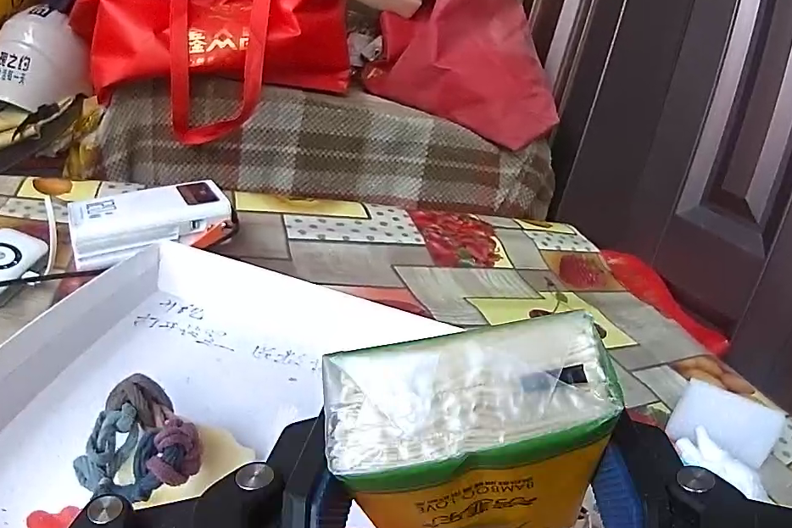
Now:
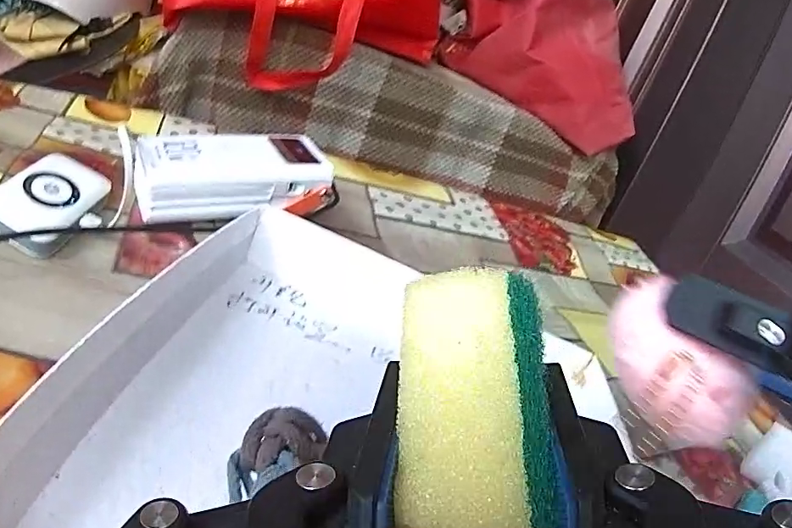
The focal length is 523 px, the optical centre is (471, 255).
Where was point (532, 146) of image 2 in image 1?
[456, 151]
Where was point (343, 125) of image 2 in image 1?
[274, 165]
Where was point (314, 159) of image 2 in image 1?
[214, 198]
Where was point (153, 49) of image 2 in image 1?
[97, 125]
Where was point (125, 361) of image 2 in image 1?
[40, 369]
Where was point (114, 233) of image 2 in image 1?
[49, 282]
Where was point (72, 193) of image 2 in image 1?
[15, 256]
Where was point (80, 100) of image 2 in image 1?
[29, 181]
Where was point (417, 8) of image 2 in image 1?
[322, 44]
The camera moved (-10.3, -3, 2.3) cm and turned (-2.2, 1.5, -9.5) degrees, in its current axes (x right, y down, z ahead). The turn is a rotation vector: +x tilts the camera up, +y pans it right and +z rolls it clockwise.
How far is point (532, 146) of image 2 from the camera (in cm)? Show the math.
Match in image 1: (456, 151)
Lens distortion: small
With the camera's turn undone = (456, 151) rotated by (2.2, -1.5, 9.5) degrees = (461, 128)
Disparity in x = 461 - 532 = -71 px
Pixels from centre = 461 - 471 = -10 px
Depth = (focal length · move right - pixels from centre · move ahead) / disparity = (523 · (-10.3) - (-10) · 2.3) / (-71) = (-5386.9 - (-23)) / (-71) = -5363.9 / (-71) = 75.5 cm
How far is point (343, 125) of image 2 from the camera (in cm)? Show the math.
Match in image 1: (274, 165)
Lens distortion: too large to triangulate
Depth ≈ 66.5 cm
